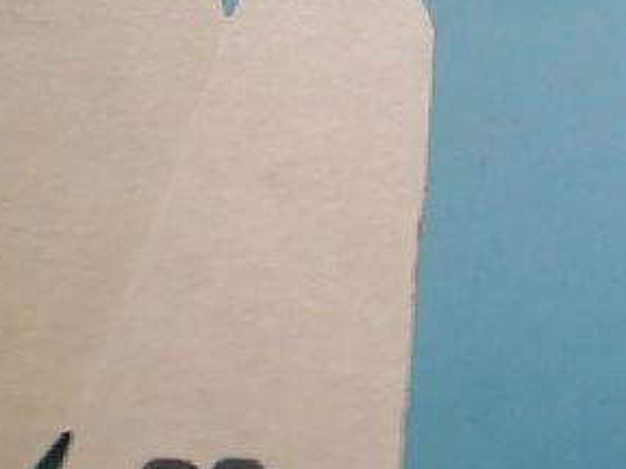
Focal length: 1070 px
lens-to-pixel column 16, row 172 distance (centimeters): 42.3
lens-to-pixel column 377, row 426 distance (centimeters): 32.5
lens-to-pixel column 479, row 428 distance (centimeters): 33.3
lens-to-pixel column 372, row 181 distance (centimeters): 43.2
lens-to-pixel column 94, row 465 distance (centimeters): 30.4
